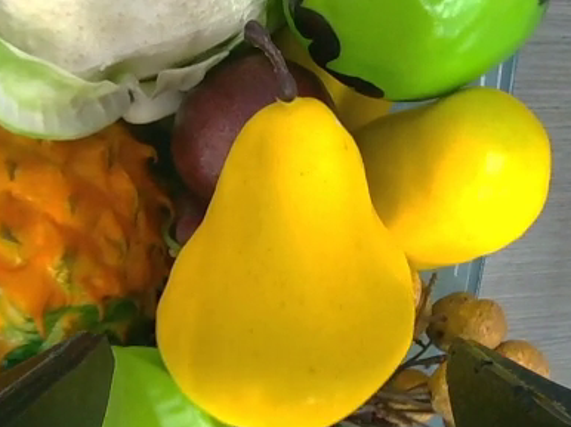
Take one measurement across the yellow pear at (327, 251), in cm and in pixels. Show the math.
Real span ≈ 5.8 cm
Edge pixels: (206, 212), (410, 278)
Apparent span = √((410 - 206)² + (278 - 212)²) = 214 px
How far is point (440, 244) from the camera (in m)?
0.191
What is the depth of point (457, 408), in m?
0.141
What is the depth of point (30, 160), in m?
0.185
